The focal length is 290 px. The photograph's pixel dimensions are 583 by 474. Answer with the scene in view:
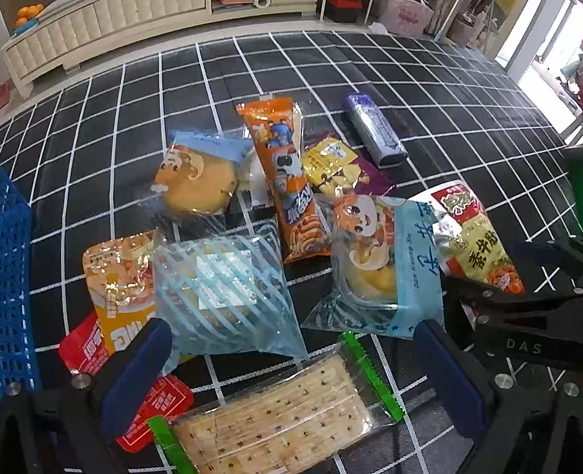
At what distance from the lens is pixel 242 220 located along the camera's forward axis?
7.77 inches

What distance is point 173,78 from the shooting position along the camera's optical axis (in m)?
0.268

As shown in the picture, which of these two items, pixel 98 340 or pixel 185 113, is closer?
pixel 98 340

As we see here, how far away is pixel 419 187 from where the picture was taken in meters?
0.226

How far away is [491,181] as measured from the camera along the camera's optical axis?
0.794 ft

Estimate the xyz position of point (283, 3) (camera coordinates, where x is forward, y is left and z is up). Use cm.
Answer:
(115.2, 4.4, 125.9)

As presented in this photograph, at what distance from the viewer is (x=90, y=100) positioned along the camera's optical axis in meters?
0.250

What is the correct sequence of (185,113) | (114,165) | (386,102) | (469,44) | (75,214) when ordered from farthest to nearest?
1. (469,44)
2. (386,102)
3. (185,113)
4. (114,165)
5. (75,214)

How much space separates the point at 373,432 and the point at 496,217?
21.9 cm

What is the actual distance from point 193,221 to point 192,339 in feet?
0.288

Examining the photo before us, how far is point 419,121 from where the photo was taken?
266 mm

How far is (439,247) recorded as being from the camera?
18.6 centimetres

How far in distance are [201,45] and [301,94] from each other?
0.175 m

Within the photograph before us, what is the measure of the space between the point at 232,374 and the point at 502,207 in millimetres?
282

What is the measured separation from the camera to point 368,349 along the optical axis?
0.166m

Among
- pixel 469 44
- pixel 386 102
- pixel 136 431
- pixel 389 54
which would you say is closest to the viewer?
pixel 136 431

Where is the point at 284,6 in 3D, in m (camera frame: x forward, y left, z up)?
(1.174, 0.037, 1.252)

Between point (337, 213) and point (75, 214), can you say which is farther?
point (75, 214)

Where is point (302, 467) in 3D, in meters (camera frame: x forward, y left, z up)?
(0.121, -0.006, -0.129)

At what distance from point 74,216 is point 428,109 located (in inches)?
14.76

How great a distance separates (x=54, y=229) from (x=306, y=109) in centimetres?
25.6

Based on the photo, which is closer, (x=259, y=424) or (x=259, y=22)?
(x=259, y=424)

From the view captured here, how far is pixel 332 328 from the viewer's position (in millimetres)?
160
